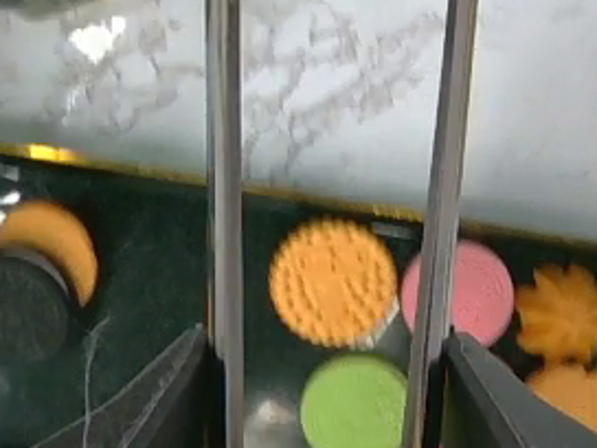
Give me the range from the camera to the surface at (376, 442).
Around 33.6 cm.
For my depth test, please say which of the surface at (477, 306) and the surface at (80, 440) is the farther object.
I think the surface at (477, 306).
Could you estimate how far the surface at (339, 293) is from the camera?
Looks like 32.9 cm.
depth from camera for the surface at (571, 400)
About 33.0 cm from the camera.
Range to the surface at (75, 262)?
Approximately 32.2 cm.
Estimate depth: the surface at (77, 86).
The surface at (77, 86) sits about 33.3 cm away.
